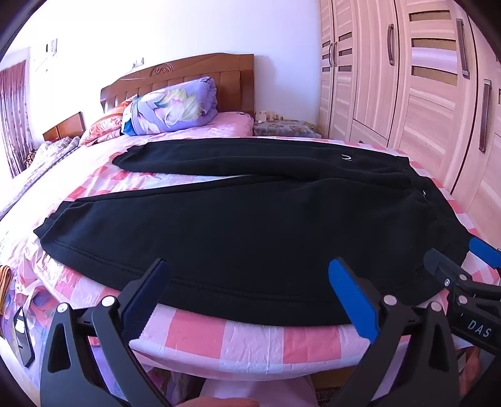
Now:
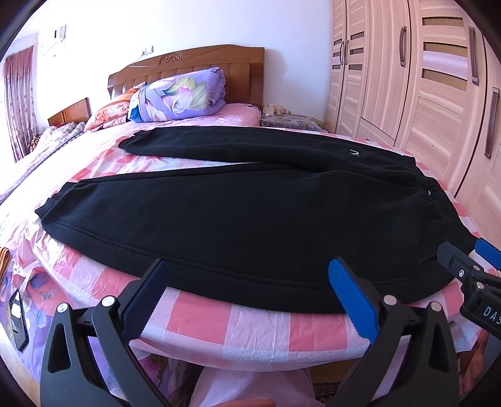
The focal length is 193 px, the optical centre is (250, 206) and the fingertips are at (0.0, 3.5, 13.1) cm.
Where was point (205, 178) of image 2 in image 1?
[199, 194]
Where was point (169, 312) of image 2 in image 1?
[167, 330]
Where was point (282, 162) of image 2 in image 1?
[273, 173]
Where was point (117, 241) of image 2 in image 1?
[114, 261]
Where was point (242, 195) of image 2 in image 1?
[235, 210]
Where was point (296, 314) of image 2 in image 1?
[290, 328]
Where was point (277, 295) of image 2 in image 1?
[270, 310]
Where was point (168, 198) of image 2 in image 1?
[162, 217]
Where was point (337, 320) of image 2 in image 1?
[331, 332]
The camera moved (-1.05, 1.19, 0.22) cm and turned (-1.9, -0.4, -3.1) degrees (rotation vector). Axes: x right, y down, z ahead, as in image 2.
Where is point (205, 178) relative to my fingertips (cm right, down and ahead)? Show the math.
Match in image 1: (199, 194)
Lens distortion: small
With the camera's turn undone = (199, 194) rotated by (1.9, 0.4, 3.1) degrees = (201, 185)
Shift in y = 185 - 178 = 7 px, too small to triangulate
Estimated depth ~ 32.7 cm
Right of the camera ~ -7.8 cm
Down from the camera ~ -4.7 cm
From the fingertips = (right, down, depth) - fingertips = (-7.8, -4.7, 32.7) - (0.0, 3.5, 13.1) = (-7.8, -8.2, 19.6) cm
Would the fingertips close on that exact spot? no
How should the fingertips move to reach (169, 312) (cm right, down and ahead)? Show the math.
Match in image 1: (167, 330)
Lens distortion: too large to triangulate
Estimated depth ~ 15.7 cm
Right of the camera ~ -7.9 cm
Down from the camera ~ 10.5 cm
From the fingertips = (right, down, depth) - fingertips = (-7.9, 10.5, 15.7) - (0.0, 3.5, 13.1) = (-7.9, 7.0, 2.6) cm
Would the fingertips close on that exact spot? no
